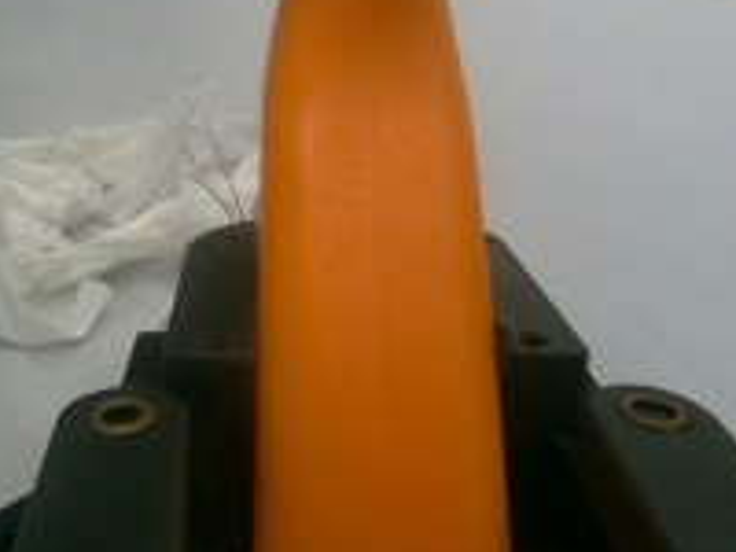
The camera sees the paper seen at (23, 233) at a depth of 23.6 centimetres.
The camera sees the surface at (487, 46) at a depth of 34.9 centimetres.
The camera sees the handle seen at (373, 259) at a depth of 8.0 centimetres.
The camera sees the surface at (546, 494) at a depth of 8.3 centimetres.
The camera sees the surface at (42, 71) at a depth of 35.1 centimetres.
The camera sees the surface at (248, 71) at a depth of 34.3 centimetres.
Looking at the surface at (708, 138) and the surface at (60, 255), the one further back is the surface at (708, 138).
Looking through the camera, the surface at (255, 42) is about 36.2 centimetres away.
